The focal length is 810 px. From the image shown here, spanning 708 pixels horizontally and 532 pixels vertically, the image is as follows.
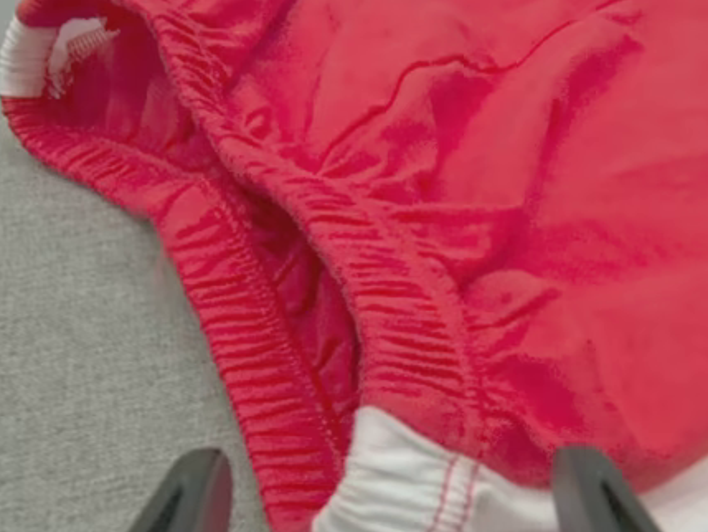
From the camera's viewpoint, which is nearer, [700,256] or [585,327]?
[585,327]

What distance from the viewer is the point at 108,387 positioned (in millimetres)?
163

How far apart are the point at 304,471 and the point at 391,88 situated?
0.109 m

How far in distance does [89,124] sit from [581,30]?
14.2 centimetres

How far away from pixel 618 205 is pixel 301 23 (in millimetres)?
109

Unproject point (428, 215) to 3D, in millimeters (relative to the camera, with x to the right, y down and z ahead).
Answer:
(16, -10, 177)

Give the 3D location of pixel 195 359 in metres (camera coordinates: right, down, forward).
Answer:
(-0.032, 0.019, 0.169)

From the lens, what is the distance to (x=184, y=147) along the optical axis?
213mm

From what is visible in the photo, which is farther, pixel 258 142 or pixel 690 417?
pixel 258 142

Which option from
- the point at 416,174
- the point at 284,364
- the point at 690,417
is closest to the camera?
the point at 690,417

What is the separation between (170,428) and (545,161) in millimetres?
114

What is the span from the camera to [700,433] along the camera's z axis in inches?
5.36

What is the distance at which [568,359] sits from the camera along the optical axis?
141 mm

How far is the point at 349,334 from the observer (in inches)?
6.30

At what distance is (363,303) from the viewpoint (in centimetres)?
13.3

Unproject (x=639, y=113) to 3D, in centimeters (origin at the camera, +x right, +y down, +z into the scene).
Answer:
(7.8, -4.1, 22.5)

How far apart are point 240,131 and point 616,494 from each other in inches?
5.33

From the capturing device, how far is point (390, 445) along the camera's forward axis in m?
0.114

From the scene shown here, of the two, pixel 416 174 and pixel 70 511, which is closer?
pixel 70 511

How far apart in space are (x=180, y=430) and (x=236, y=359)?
1.8 cm

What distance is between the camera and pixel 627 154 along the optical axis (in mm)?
209

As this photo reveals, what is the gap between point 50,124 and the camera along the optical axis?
236 millimetres

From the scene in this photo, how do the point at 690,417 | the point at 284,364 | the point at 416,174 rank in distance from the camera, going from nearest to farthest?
the point at 690,417
the point at 284,364
the point at 416,174
